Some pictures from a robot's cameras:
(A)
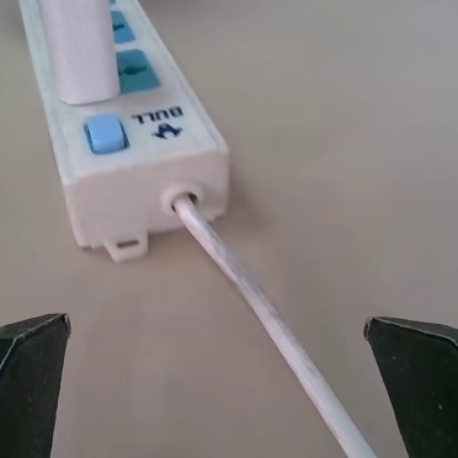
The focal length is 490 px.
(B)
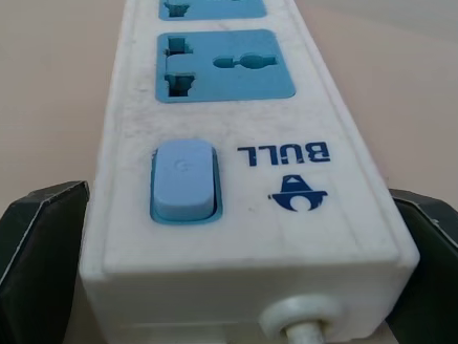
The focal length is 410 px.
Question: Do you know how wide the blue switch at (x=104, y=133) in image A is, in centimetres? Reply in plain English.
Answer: The blue switch at (x=104, y=133) in image A: about 1.3 cm.

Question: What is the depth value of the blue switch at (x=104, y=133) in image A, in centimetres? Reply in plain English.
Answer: Approximately 16.8 cm.

